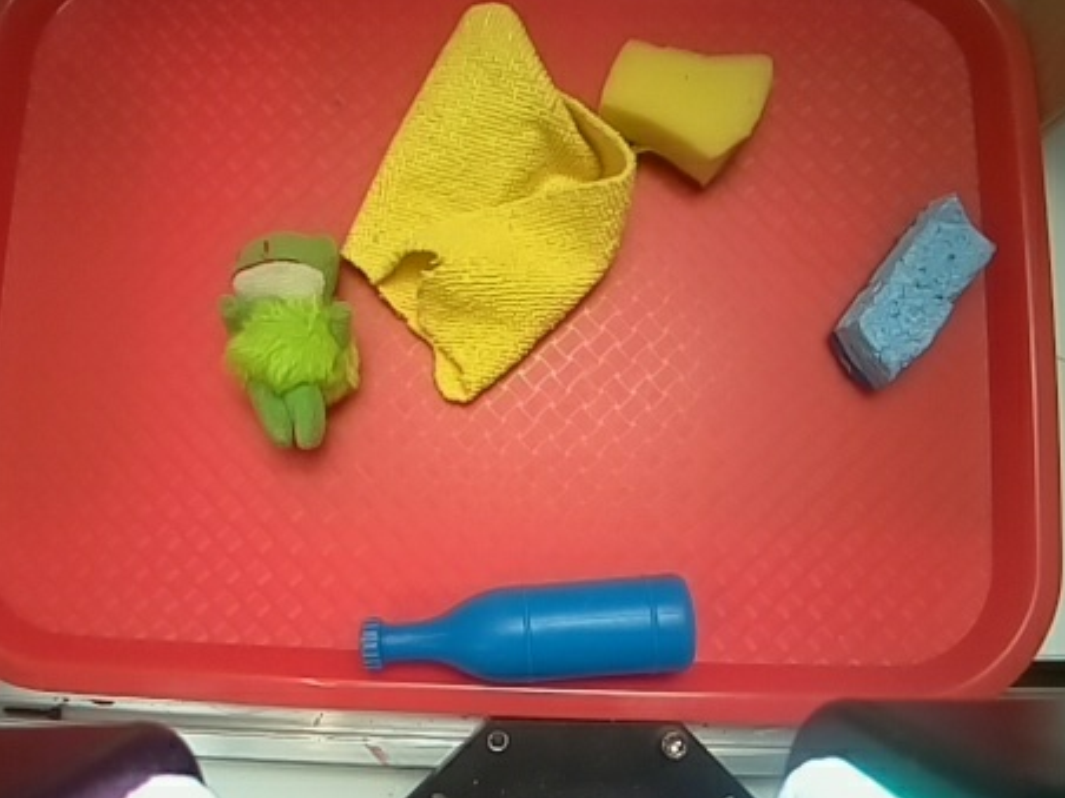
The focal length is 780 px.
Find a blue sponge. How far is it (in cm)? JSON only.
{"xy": [910, 290], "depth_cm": 26.4}
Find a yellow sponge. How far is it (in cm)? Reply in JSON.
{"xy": [689, 107], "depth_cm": 27.1}
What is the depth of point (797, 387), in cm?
27.9
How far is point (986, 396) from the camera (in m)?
0.277
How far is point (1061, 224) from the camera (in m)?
0.285
